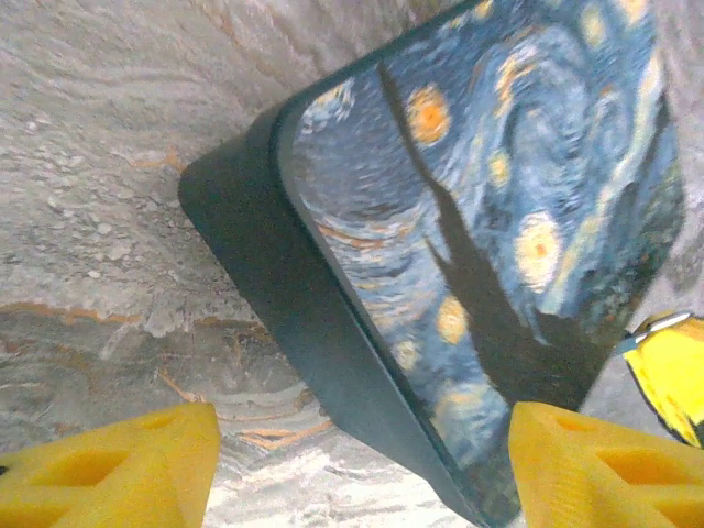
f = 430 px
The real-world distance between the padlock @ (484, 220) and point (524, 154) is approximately 2.5cm.
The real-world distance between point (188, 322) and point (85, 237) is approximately 3.9cm.
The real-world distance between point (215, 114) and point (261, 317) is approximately 7.0cm.
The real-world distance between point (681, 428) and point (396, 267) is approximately 18.5cm.
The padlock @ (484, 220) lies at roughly 10.9cm from the camera.
